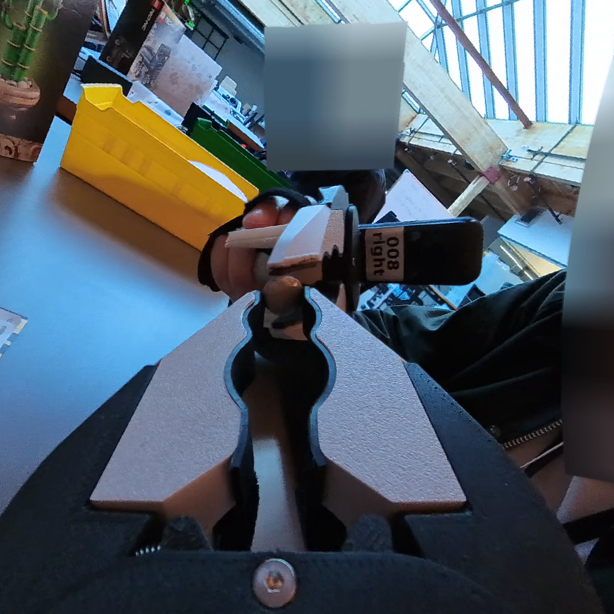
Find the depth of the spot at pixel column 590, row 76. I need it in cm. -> 541.5 centimeters.
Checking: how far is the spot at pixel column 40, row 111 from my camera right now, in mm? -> 390 millimeters.
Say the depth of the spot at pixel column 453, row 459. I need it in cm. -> 7.1 centimeters.
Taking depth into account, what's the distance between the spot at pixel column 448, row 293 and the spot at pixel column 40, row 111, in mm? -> 4631 millimeters.
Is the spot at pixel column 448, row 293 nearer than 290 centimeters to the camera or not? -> No.
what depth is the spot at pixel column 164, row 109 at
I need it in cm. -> 116.1 centimeters.
